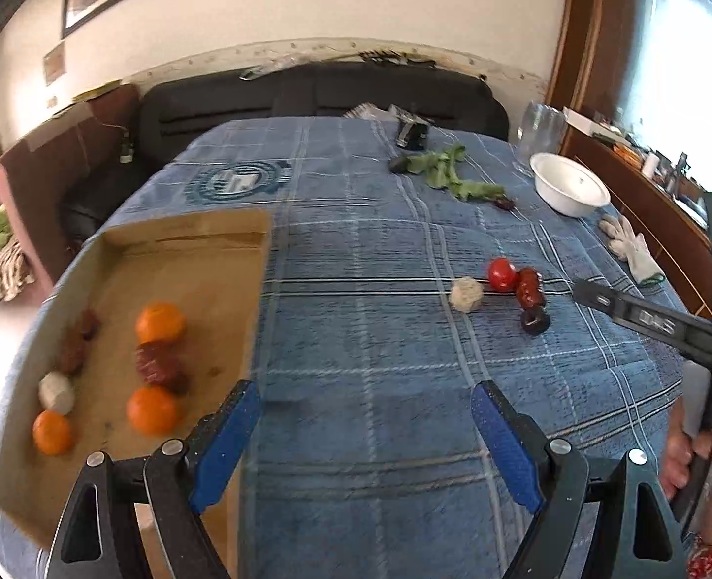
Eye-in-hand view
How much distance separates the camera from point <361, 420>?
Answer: About 17.4 centimetres
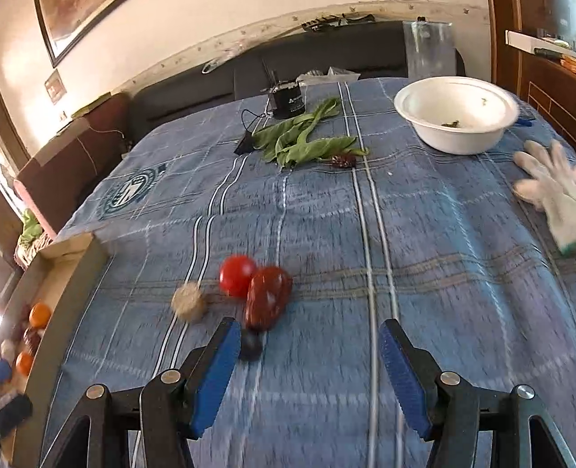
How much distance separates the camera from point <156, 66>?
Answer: About 140.8 centimetres
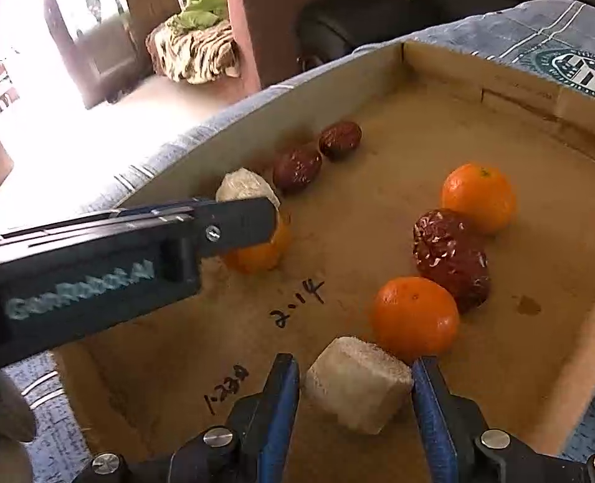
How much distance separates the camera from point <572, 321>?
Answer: About 12.9 centimetres
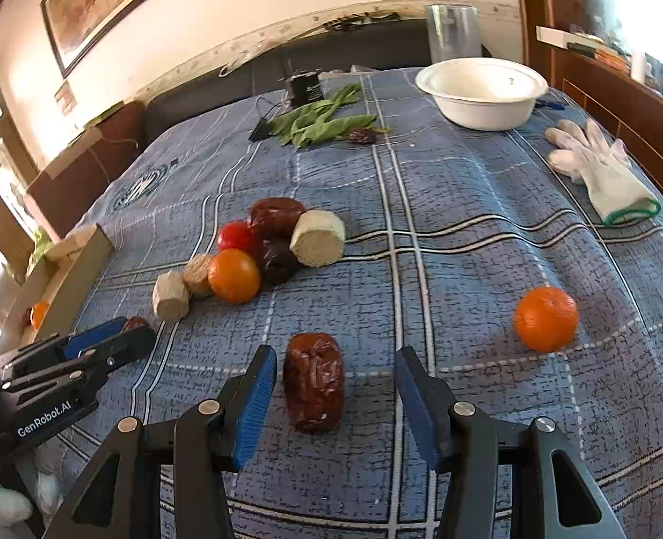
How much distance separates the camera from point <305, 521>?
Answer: About 8.3 centimetres
